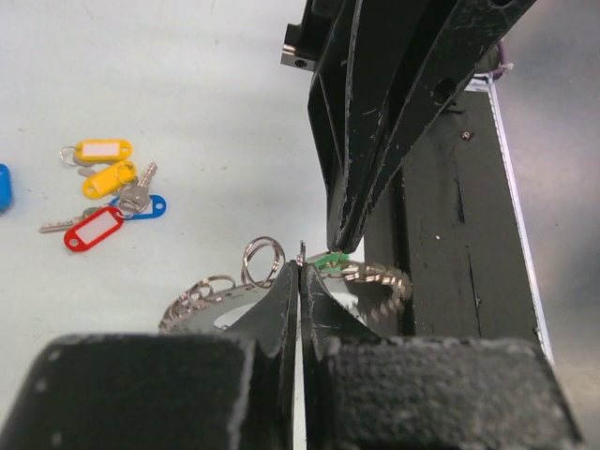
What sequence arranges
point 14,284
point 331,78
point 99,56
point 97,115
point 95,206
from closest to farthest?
point 331,78, point 14,284, point 95,206, point 97,115, point 99,56

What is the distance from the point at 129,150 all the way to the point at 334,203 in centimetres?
25.5

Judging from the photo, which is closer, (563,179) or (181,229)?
(181,229)

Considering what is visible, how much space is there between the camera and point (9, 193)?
303 mm

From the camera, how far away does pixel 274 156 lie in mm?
364

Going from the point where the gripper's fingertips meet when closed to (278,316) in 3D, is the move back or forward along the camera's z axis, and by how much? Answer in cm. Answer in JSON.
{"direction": "back", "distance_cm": 5.8}

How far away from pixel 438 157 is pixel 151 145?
292 millimetres

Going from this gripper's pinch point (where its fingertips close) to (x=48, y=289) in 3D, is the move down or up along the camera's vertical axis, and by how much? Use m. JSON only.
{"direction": "down", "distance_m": 0.031}

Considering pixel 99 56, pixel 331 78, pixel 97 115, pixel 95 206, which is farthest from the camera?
pixel 99 56

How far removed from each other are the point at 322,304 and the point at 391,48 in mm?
87

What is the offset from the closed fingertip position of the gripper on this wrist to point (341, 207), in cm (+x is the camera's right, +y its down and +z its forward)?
(1.8, -2.6, 0.8)

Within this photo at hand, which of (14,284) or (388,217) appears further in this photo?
(388,217)

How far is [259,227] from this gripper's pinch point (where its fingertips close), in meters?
0.188

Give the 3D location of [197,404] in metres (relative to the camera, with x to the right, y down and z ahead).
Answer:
(-0.009, 0.015, 0.031)

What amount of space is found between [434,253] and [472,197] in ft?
0.267

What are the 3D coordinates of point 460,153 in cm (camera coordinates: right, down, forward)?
(17.1, -8.1, 39.5)

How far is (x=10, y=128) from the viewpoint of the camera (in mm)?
335

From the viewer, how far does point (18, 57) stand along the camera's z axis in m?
0.366

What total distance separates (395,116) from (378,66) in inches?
0.79

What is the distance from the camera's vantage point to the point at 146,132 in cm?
35.3

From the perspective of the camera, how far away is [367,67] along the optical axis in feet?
0.410

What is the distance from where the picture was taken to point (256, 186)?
0.348 m

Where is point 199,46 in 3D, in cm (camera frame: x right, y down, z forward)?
(-11.6, -20.2, 40.5)

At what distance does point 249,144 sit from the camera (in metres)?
0.364

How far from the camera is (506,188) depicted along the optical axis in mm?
386

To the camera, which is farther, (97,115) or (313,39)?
(97,115)

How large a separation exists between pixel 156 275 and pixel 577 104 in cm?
52.7
